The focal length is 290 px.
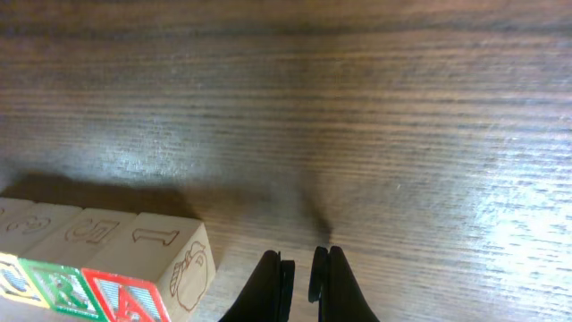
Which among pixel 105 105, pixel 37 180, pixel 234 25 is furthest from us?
pixel 37 180

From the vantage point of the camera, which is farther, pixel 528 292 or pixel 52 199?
pixel 52 199

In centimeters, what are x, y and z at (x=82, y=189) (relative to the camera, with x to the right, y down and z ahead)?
(-8.7, 1.3, 12.4)

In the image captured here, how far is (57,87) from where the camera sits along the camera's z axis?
0.101 meters

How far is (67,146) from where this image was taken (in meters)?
0.114

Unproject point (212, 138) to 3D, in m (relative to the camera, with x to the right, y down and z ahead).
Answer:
(-0.023, -0.007, 0.094)

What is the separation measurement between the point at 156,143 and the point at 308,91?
57 millimetres

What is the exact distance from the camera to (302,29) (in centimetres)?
7.2

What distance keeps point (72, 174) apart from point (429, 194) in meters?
0.136

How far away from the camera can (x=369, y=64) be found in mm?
72

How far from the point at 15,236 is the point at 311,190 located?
119 millimetres

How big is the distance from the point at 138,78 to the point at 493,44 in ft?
0.315

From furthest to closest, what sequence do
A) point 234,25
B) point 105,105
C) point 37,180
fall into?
1. point 37,180
2. point 105,105
3. point 234,25

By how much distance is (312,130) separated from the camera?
0.274ft

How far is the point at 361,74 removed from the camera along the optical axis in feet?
0.240

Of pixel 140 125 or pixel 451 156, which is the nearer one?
pixel 451 156

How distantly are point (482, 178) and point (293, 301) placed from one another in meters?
0.085

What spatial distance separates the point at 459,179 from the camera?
3.09 inches

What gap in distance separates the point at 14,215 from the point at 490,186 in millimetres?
183

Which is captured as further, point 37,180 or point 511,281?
point 37,180

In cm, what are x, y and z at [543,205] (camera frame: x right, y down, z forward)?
(6.9, 1.2, 7.6)

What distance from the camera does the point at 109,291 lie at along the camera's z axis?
0.097 metres

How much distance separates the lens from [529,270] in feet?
0.280
